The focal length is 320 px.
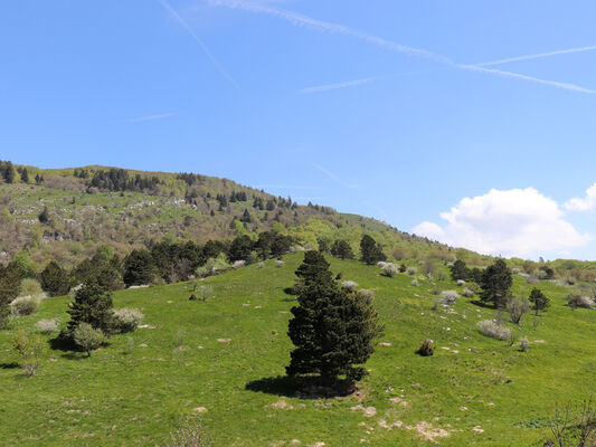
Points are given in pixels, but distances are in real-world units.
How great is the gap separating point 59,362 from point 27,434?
580 inches

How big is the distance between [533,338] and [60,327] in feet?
236

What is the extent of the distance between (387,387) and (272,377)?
11.3 meters

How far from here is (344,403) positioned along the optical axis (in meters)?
27.1

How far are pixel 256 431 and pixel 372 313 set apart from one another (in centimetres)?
1461

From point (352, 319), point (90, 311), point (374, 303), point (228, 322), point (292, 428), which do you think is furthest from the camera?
point (374, 303)

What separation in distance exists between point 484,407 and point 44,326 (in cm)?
5055

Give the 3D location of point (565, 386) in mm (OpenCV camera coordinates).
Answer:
(25555, 15678, 30406)

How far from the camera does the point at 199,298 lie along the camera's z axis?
63.1m

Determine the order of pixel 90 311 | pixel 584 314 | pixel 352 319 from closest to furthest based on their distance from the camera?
pixel 352 319, pixel 90 311, pixel 584 314

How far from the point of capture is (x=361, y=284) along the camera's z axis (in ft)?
254

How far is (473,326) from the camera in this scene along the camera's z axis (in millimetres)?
53362

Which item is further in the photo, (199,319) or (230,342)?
(199,319)

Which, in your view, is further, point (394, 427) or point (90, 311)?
point (90, 311)

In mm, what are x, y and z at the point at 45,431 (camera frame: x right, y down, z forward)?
(-17074, 14183, 21677)

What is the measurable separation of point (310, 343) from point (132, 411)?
15.3 metres

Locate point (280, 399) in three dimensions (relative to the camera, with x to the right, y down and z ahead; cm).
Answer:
(-154, 1536, 2767)

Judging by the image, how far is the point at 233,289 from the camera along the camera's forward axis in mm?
71082

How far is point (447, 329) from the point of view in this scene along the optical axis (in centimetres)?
5021

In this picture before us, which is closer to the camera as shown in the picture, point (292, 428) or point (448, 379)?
point (292, 428)

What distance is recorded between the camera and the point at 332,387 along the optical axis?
29.7m

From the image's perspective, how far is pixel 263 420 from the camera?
24.0 m

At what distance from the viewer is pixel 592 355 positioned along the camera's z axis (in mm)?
41128
